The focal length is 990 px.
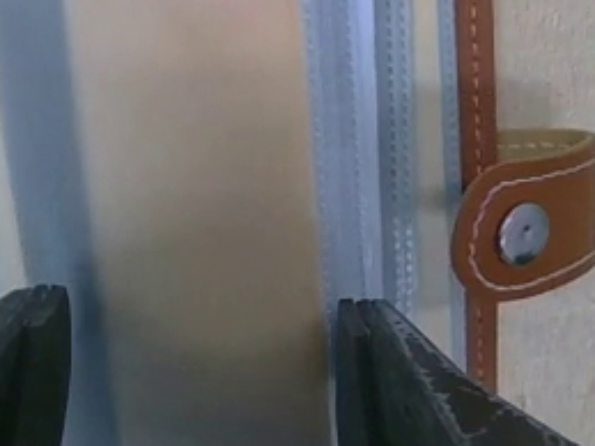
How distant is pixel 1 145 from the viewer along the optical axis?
16.6 centimetres

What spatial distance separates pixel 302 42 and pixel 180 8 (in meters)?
0.021

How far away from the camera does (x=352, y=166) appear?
0.561ft

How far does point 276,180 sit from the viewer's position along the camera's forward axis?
0.170 meters

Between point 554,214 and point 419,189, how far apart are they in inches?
0.91

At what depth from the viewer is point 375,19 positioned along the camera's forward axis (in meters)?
0.165

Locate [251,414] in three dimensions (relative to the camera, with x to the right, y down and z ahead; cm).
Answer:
(-0.9, 3.5, 18.3)

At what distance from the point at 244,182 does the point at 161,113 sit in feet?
0.060

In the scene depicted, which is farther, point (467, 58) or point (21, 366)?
point (467, 58)

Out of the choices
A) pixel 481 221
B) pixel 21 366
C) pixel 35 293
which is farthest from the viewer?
pixel 481 221

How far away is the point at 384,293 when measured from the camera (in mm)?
178

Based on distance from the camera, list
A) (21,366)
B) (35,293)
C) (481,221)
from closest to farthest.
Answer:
(21,366) < (35,293) < (481,221)

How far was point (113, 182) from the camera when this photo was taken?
16.8 centimetres

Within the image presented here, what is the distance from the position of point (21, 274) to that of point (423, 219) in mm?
71

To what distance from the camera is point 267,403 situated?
0.183 m

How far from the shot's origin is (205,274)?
6.86 inches

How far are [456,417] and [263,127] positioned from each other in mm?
82

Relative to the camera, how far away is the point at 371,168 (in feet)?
0.564

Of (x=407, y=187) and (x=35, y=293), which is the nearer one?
(x=35, y=293)

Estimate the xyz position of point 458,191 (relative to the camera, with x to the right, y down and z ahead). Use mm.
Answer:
(28, -6, 176)

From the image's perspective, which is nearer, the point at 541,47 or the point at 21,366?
the point at 21,366

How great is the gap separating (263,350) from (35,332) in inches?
2.41

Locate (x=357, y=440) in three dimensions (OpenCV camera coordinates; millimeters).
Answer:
(7, 27, 127)
